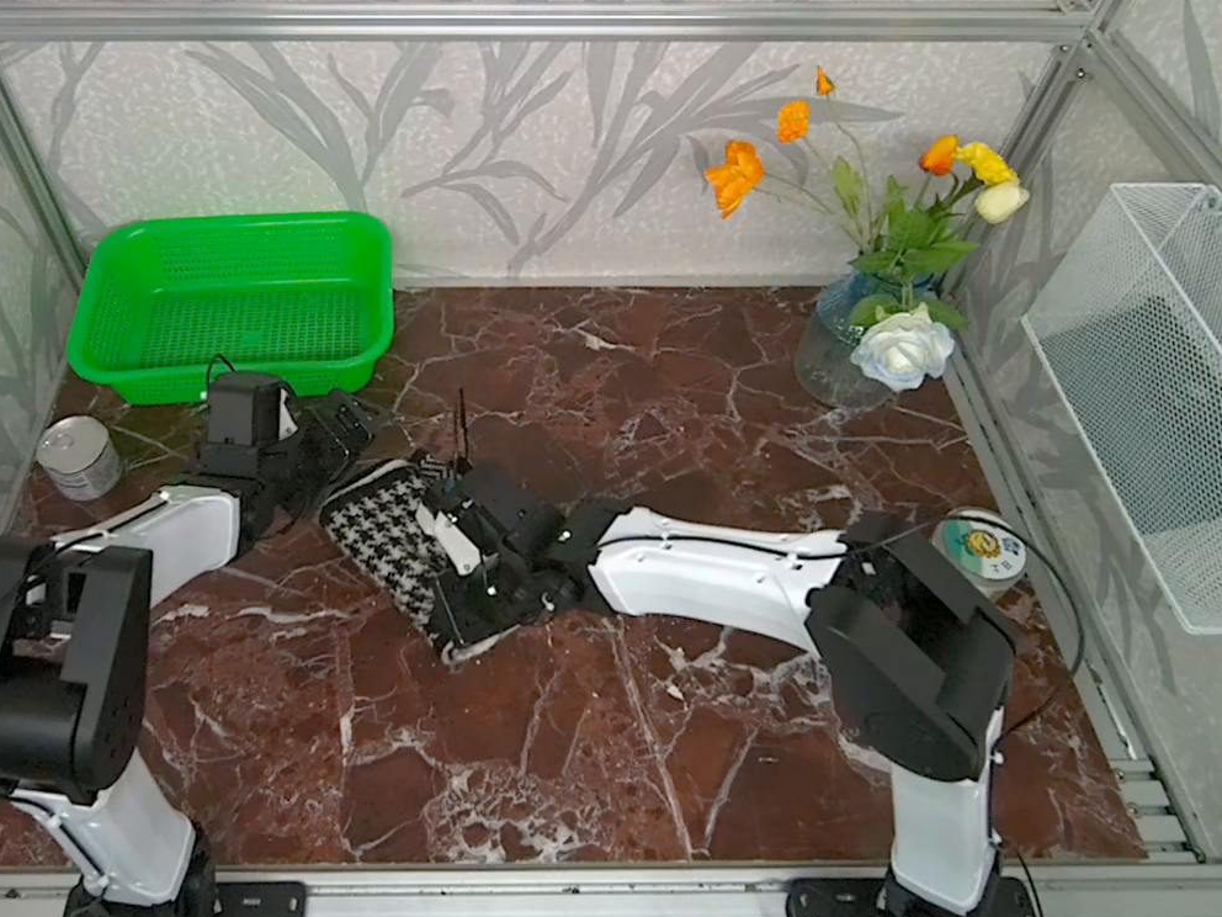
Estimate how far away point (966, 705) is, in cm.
49.4
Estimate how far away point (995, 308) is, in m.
1.178
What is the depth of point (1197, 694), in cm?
85.8
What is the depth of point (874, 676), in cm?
48.6
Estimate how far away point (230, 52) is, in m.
1.009
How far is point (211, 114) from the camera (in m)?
1.071
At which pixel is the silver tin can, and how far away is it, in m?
(83, 462), 0.983 m
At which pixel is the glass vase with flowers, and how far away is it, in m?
(883, 326), 0.831 m
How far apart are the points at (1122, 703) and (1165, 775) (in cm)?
7.0
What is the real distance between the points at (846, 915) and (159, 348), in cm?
95.7
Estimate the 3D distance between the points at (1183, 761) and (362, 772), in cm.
79.0
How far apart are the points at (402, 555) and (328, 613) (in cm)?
12.0
